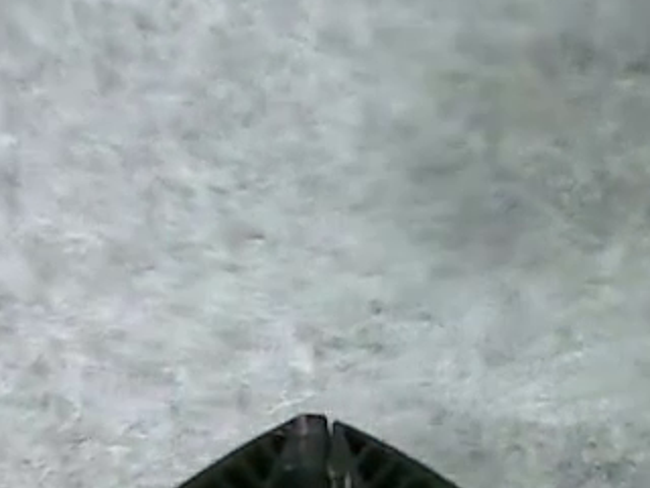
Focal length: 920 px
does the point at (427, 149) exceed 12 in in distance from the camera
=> nope
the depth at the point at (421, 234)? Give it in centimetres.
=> 15.2 cm.
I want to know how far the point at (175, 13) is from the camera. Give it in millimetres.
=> Close to 143 mm.
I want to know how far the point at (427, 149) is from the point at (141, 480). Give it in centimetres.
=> Looks like 7.9 cm.
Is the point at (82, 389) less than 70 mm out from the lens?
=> nope
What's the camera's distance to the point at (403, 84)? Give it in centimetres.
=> That's 14.5 cm.
